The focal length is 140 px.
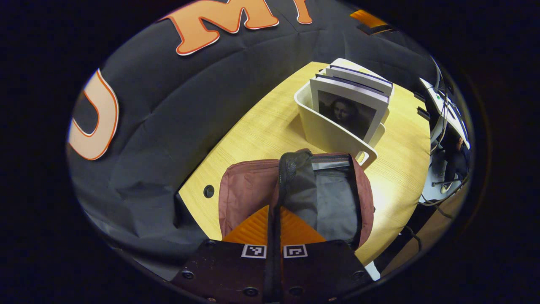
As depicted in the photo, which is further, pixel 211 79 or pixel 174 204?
pixel 174 204

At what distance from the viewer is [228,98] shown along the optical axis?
1.375 feet

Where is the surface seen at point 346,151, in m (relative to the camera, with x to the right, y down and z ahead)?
(0.197, -0.009, 0.307)

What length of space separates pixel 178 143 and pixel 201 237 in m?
0.424

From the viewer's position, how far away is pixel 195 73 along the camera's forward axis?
0.259 meters

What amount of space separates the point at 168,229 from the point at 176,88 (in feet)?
1.844

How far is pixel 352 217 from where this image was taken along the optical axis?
9.59 inches

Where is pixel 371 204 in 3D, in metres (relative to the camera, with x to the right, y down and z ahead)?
(0.237, 0.132, 0.224)

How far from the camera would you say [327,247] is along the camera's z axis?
0.200 ft

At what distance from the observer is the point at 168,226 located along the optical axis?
344 mm

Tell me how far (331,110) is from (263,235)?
298mm

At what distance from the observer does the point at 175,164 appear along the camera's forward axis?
0.402 m

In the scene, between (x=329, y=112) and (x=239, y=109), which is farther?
(x=239, y=109)

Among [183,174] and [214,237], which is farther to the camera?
[183,174]

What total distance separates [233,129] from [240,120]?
5.6cm

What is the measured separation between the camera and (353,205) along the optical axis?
0.838 feet

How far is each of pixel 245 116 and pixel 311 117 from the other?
35.7cm

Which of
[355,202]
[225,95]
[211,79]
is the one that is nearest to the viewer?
[355,202]

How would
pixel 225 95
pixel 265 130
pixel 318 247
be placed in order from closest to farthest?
pixel 318 247 < pixel 225 95 < pixel 265 130

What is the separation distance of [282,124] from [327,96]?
26.4 centimetres

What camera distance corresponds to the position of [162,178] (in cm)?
38.1

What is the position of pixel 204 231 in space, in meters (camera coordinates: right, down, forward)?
(-0.242, 0.324, 0.386)

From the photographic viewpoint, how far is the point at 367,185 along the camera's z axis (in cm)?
24.7
